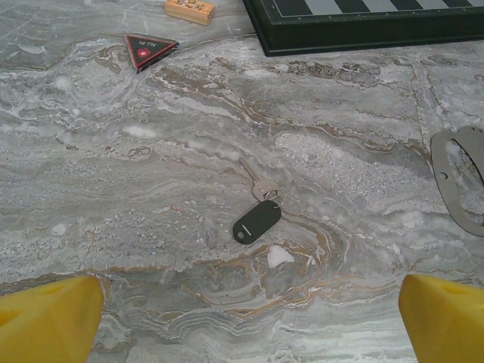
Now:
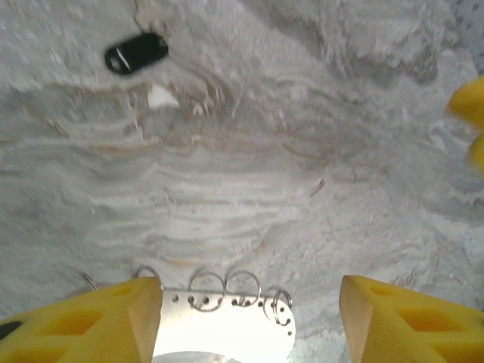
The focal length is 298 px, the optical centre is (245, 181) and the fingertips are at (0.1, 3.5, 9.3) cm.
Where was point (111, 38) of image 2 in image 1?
[236, 214]
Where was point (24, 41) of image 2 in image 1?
[181, 232]
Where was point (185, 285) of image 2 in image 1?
out of view
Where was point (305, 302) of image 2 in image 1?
out of view
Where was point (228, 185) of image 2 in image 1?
[349, 336]
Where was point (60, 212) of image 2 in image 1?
out of view
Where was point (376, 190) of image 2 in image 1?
out of view
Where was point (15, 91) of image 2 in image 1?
[176, 272]
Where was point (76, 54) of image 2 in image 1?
[213, 234]
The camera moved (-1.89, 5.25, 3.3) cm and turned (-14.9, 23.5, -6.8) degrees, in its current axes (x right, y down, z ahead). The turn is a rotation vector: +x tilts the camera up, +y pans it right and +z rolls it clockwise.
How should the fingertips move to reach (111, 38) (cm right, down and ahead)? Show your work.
Match in image 1: (236, 214)
Lens distortion: small
Without the rotation = (236, 214) rotated by (14.9, -23.5, 6.8) degrees = (104, 125)
Shift in y = 125 - 38 = 87 px
Pixels from centre = 125 - 181 = -56 px
Depth = (focal length · move down - pixels from centre · move ahead) / shift = (298 · 5.25 - (-56) · 3.3) / 87 = (1564.5 - (-184.8)) / 87 = 1749.3 / 87 = 20.1 cm
Right of the camera ≈ -9.1 cm
Down from the camera ≈ -9.8 cm
Offset = (right, down, depth) - fingertips = (-9.1, -9.8, 20.1) - (0.1, 3.5, 9.3) = (-9.2, -13.3, 10.8) cm
Would closing now pinch that exact spot? no
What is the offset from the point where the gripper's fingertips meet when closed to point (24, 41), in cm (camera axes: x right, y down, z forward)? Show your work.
Match in image 1: (181, 232)
Lens distortion: small
Without the rotation = (181, 232) rotated by (14.9, -23.5, 6.8) degrees = (30, 137)
Shift in y = 137 - 41 = 96 px
Pixels from centre = 137 - 181 = -44 px
Depth = (focal length · move down - pixels from centre · move ahead) / shift = (298 · 5.25 - (-44) · 3.3) / 96 = (1564.5 - (-145.2)) / 96 = 1709.7 / 96 = 17.8 cm
Right of the camera ≈ -13.4 cm
Down from the camera ≈ -8.4 cm
Offset = (right, down, depth) - fingertips = (-13.4, -8.4, 17.8) - (0.1, 3.5, 9.3) = (-13.5, -11.9, 8.5) cm
Would closing now pinch that exact spot? no
